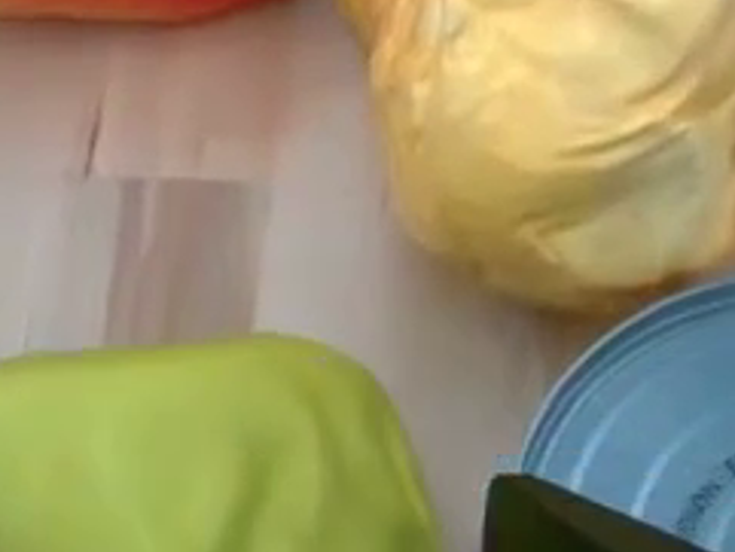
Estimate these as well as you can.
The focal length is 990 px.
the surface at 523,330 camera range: 182 millimetres.
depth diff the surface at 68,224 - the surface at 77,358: 86 millimetres.
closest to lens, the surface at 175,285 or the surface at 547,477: The surface at 547,477.
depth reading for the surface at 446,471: 171 millimetres.
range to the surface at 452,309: 184 millimetres.
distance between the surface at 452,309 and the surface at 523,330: 12 millimetres.
